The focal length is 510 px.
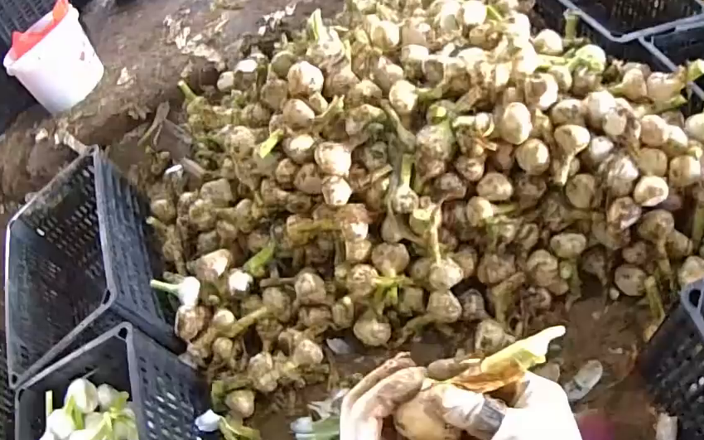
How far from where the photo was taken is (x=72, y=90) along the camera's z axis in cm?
129.0

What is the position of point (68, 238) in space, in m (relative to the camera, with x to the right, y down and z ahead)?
(-0.695, 0.013, 1.108)

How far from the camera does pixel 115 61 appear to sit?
1.381 metres

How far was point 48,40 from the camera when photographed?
3.781 ft

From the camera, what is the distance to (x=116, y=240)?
874 millimetres

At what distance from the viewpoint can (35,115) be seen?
4.583ft

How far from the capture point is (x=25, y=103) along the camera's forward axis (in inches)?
56.06

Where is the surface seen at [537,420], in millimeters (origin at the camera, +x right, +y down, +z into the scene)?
(113, 122, 281)

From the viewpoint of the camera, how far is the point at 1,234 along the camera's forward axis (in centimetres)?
129.7

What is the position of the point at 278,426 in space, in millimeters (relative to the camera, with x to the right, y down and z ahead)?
(-130, 331, 787)

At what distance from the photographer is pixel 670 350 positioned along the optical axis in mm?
558

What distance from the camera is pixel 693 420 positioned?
53.6cm
